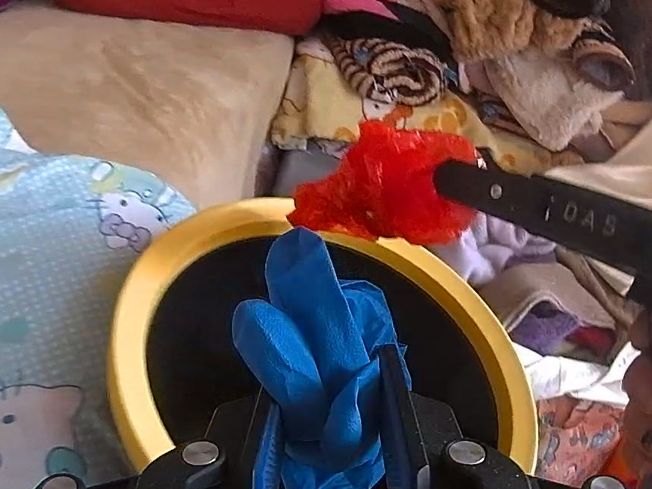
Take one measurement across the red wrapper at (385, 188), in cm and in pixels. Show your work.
Physical size ≈ 5.4 cm
Edges: (377, 237), (395, 128)
Apparent size = √((395 − 377)² + (237 − 128)²) = 110 px
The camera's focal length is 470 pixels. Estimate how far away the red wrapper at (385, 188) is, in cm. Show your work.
Depth = focal length × physical size / apparent size = 470 × 5.4 / 110 = 23.1 cm
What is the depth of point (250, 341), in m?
0.102
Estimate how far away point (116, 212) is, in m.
0.322
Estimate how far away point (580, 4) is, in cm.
62.7
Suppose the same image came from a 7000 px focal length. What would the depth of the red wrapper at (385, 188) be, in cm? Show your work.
Depth = focal length × physical size / apparent size = 7000 × 5.4 / 110 = 343.6 cm
